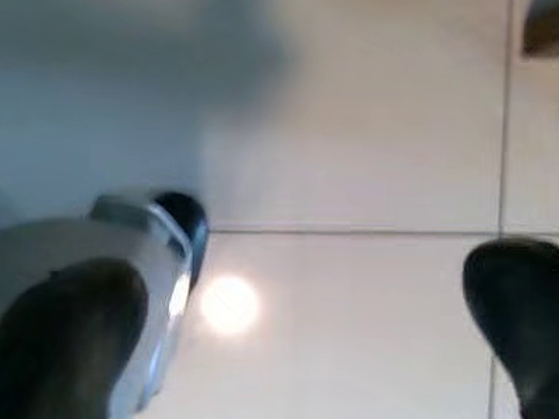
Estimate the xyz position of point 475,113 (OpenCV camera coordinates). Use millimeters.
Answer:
(216, -105, 634)

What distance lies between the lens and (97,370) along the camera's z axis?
0.083 m

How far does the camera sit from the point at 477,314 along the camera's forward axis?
102 millimetres

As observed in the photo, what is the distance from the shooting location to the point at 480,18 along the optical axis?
2.065 ft

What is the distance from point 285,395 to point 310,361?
0.048m

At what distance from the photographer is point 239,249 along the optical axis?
0.615m

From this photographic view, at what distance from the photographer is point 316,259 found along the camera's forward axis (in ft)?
2.042

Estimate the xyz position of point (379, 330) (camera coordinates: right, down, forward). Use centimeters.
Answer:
(11.1, 13.5, 63.5)

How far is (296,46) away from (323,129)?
9.0cm

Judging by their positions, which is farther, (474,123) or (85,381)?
(474,123)

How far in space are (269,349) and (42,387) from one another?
0.575 meters

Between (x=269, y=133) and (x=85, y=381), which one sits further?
(x=269, y=133)

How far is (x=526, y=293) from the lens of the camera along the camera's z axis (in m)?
0.087

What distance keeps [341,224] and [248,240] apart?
0.103m

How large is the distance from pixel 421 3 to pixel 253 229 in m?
0.303

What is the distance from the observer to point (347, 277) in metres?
0.627

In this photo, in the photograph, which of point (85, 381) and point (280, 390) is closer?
point (85, 381)

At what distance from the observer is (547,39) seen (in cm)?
59.2

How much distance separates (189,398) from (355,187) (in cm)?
29.3

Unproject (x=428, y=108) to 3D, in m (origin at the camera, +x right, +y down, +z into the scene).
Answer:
(0.162, -0.110, 0.625)

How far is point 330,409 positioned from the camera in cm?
63.6
